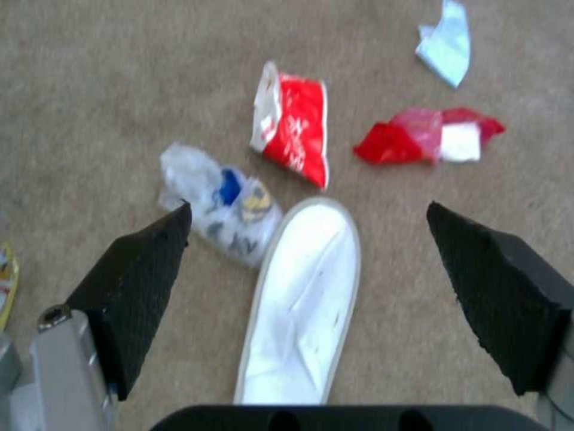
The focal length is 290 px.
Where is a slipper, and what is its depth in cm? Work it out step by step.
Location: (308, 283)
Edges: (254, 295), (351, 316)
Apparent span = sqrt((351 - 254)^2 + (316 - 295)^2) = 99 px
Physical span: about 11.0 cm
Depth = focal length * physical span / apparent span = 290 * 11.0 / 99 = 32.2 cm
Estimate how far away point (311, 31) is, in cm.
52.0
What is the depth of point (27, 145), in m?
0.381
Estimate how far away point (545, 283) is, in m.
0.074
